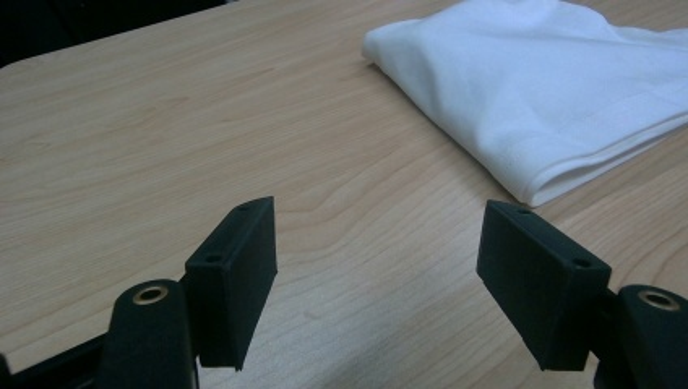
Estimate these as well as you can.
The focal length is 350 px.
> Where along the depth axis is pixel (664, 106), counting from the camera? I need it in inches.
Maybe 6.6 inches.
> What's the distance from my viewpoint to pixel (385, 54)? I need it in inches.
Around 9.5 inches.
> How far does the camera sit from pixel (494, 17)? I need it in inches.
About 9.3 inches.
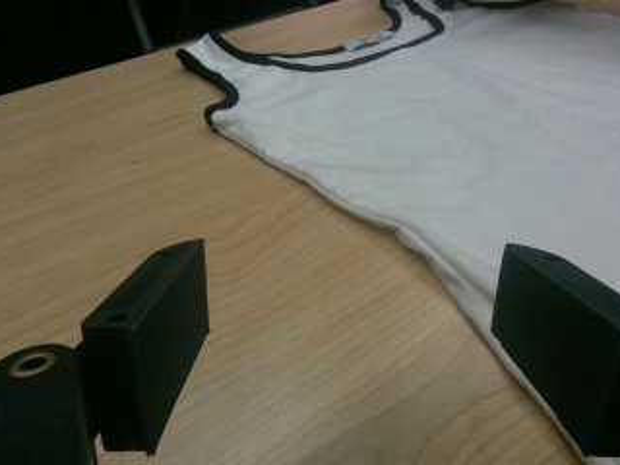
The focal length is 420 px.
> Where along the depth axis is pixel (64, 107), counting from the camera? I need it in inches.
Maybe 14.5 inches.
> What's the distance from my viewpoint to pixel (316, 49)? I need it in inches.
Around 15.8 inches.
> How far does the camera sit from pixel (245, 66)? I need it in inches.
About 14.6 inches.
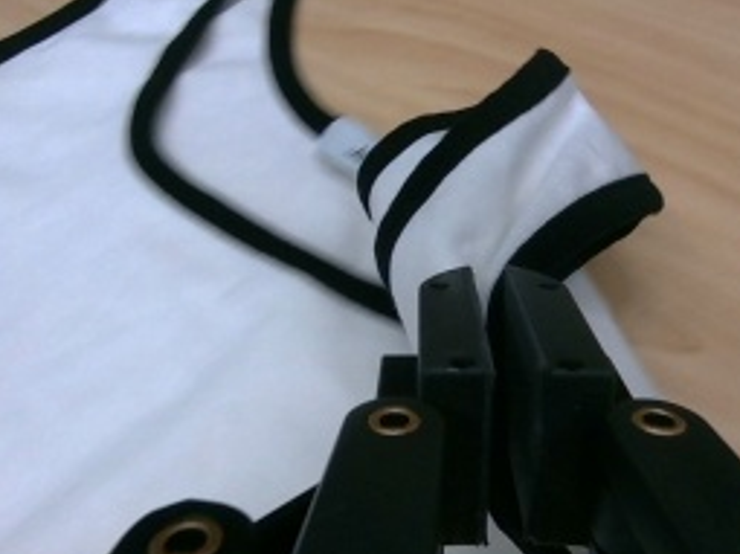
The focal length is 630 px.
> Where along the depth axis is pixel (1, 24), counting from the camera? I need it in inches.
Maybe 10.0 inches.
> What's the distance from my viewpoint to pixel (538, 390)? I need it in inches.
Around 2.9 inches.
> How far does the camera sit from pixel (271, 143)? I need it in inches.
About 7.8 inches.
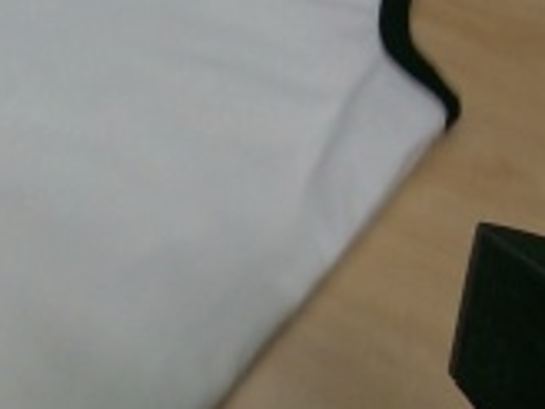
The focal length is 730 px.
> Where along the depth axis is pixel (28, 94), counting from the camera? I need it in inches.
Maybe 8.4 inches.
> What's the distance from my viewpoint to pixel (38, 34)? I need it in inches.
Around 9.1 inches.
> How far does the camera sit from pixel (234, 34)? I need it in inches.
About 9.6 inches.
